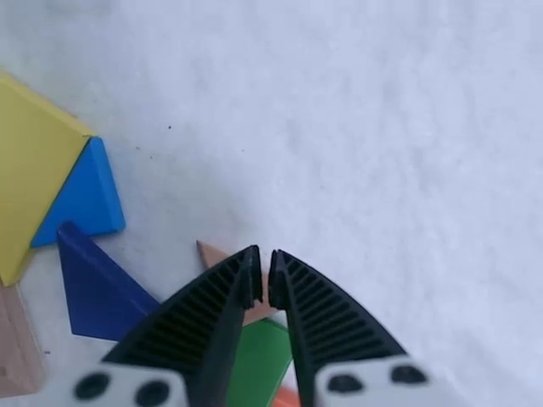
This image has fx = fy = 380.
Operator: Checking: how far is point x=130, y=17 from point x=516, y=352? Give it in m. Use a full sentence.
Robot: From point x=130, y=17 to point x=516, y=352 it is 0.190 meters.
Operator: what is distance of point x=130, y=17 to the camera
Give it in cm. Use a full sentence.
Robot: The distance between the lens and point x=130, y=17 is 13.3 centimeters.
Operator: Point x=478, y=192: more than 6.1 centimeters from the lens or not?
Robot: yes
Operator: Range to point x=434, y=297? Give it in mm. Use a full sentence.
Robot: From where the picture was taken, point x=434, y=297 is about 147 millimeters away.
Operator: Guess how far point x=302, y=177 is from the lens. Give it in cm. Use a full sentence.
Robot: Relative to the camera, point x=302, y=177 sits at a depth of 14.1 centimeters.
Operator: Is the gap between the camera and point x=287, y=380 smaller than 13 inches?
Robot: yes
